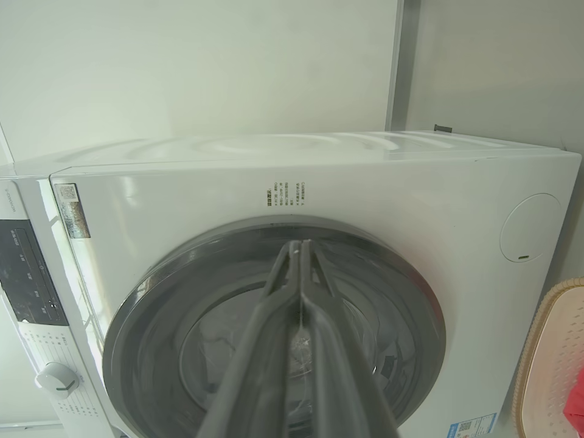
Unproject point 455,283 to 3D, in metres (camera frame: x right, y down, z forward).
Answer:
(0.251, 0.098, 0.434)

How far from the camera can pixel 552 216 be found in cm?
41.1

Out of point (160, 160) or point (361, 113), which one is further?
point (361, 113)

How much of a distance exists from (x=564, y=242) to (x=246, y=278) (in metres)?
0.498

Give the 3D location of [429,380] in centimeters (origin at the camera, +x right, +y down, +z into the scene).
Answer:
(22.6, 26.7, 45.9)

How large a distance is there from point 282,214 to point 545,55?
1.672ft

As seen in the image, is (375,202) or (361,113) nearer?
(375,202)

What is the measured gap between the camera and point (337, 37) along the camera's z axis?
83.4cm

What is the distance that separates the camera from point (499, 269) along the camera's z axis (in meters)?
0.433

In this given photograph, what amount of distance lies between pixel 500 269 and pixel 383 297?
196mm

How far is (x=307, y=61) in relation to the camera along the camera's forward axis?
0.851 metres

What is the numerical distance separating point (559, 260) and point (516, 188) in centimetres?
17.3

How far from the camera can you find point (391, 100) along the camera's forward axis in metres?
0.906

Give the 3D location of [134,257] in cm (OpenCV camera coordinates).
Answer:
(-20.0, 4.9, 39.0)

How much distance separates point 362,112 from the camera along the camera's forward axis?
2.992 feet

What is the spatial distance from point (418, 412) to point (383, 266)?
359 millimetres

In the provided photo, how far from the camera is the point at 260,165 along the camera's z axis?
36.8cm

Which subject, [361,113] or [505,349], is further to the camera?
[361,113]

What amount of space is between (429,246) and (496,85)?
40.8 cm

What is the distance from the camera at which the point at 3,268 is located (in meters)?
0.408

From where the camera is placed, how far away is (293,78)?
2.832ft
